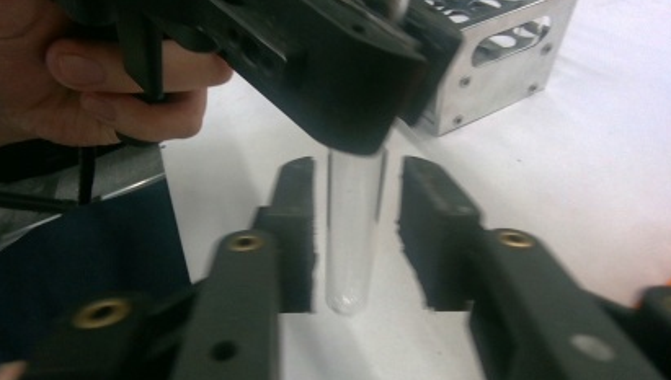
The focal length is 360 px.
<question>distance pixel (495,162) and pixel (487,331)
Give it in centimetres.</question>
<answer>It comes to 18.2 centimetres.</answer>
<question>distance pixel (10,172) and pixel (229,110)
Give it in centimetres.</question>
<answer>It comes to 137.1 centimetres.</answer>
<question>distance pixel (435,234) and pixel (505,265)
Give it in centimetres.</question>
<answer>It comes to 1.7 centimetres.</answer>
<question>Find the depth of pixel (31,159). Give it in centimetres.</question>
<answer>The camera is 119.5 centimetres from pixel (31,159).</answer>
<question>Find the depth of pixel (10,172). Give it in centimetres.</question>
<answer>The camera is 121.1 centimetres from pixel (10,172).</answer>
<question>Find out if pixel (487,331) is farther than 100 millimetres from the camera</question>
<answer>no</answer>
